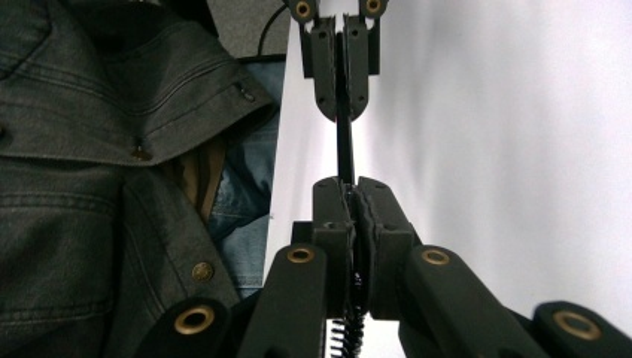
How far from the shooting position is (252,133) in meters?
0.342

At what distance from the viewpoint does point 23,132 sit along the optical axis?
0.226 m

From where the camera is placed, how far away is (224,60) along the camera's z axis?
0.324 meters

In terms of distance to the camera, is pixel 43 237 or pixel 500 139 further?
pixel 43 237

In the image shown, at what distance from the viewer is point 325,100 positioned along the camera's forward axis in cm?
13.2

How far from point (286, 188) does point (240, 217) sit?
4.99 inches

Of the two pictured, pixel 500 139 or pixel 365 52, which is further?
pixel 500 139

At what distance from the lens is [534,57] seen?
21.1cm

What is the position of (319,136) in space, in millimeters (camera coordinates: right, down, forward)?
(3, -29, 224)

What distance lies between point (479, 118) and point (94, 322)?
317 mm

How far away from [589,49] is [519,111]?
0.200ft

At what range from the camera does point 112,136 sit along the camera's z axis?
0.885 ft

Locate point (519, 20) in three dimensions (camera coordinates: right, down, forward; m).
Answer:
(0.140, -0.109, 0.220)

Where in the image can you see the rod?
(343,145)

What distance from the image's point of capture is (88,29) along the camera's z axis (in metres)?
0.325

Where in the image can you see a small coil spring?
[343,336]

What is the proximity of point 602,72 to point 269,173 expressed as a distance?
27.2cm

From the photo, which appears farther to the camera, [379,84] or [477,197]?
[379,84]

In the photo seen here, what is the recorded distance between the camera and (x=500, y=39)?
0.718 ft
